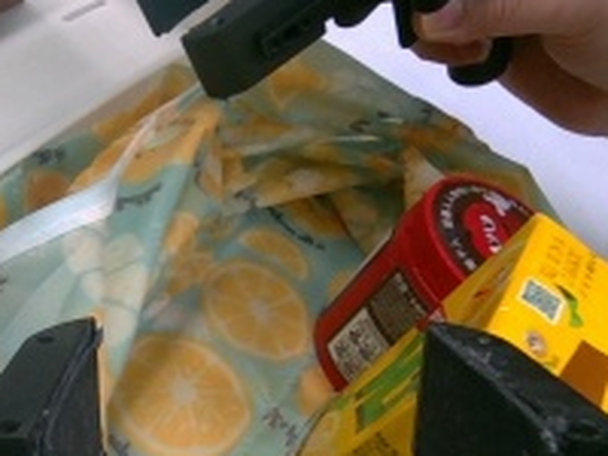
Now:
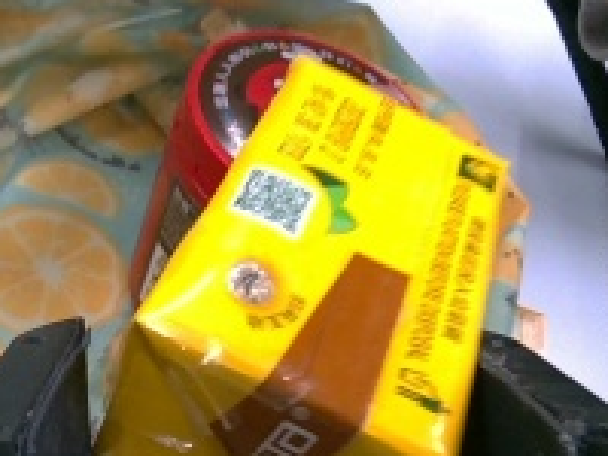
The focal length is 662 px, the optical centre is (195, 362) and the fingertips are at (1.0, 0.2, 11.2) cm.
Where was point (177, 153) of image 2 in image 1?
[398, 249]
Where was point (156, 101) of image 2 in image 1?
[347, 201]
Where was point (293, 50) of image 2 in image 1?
[490, 195]
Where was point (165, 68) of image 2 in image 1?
[360, 179]
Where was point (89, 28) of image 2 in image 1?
[313, 140]
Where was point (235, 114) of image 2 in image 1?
[456, 233]
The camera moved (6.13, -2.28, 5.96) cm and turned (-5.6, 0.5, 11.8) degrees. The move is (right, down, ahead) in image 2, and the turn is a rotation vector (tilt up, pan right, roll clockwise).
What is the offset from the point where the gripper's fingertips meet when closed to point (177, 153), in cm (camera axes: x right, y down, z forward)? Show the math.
Same point in image 1: (398, 249)
Lens distortion: small
Without the rotation = (398, 249) rotated by (5.6, -0.5, -11.8) degrees = (362, 142)
Parallax in x = 362 − 177 = 185 px
Pixels from centre = 362 − 195 = 167 px
Depth = (focal length × move right − pixels from centre × move ahead) / parallax = (662 × 6.13 − 167 × 5.96) / 185 = (4058.06 − 995.32) / 185 = 3062.74 / 185 = 16.6 cm
Right of the camera = (x − centre x) × depth / focal length = (177 − 195) × 16.6 / 662 = -0.5 cm
Down from the camera = (y − centre y) × depth / focal length = (153 − 362) × 16.6 / 662 = -5.2 cm
Offset = (right, down, depth) − fingertips = (-0.5, -5.2, 16.6) − (1.0, 0.2, 11.2) = (-1.5, -5.4, 5.4) cm
Would the fingertips close on that exact spot? no
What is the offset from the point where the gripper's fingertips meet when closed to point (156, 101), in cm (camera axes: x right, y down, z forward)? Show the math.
Same point in image 1: (347, 201)
Lens distortion: small
Without the rotation = (347, 201) rotated by (5.6, -0.5, -11.8) degrees = (302, 103)
Parallax in x = 302 − 156 = 146 px
Pixels from centre = 302 − 195 = 107 px
Depth = (focal length × move right − pixels from centre × move ahead) / parallax = (662 × 6.13 − 107 × 5.96) / 146 = (4058.06 − 637.72) / 146 = 3420.34 / 146 = 23.4 cm
Right of the camera = (x − centre x) × depth / focal length = (156 − 195) × 23.4 / 662 = -1.4 cm
Down from the camera = (y − centre y) × depth / focal length = (101 − 362) × 23.4 / 662 = -9.2 cm
Offset = (right, down, depth) − fingertips = (-1.4, -9.2, 23.4) − (1.0, 0.2, 11.2) = (-2.4, -9.4, 12.2) cm
Would the fingertips close on that exact spot? no
